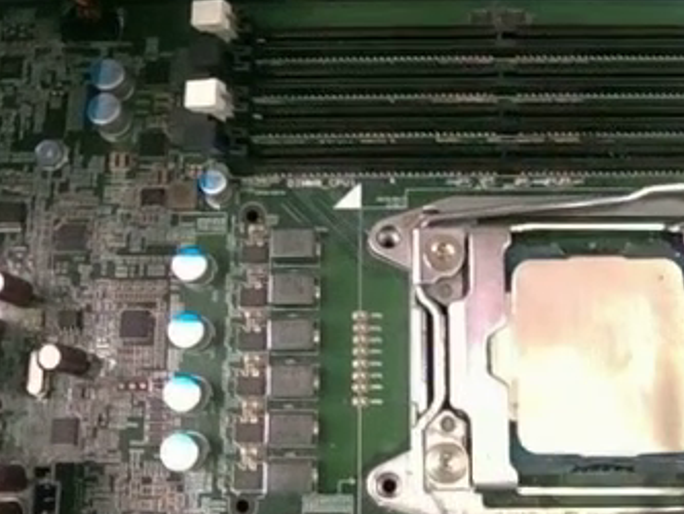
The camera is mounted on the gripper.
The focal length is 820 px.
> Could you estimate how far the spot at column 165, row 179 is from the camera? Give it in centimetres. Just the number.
19.7
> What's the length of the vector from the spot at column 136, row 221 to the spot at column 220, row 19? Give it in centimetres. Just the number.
5.1
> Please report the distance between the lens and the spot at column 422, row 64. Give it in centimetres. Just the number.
19.9
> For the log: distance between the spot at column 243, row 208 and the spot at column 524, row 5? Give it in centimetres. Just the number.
8.6
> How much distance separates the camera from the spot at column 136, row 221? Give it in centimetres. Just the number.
19.6
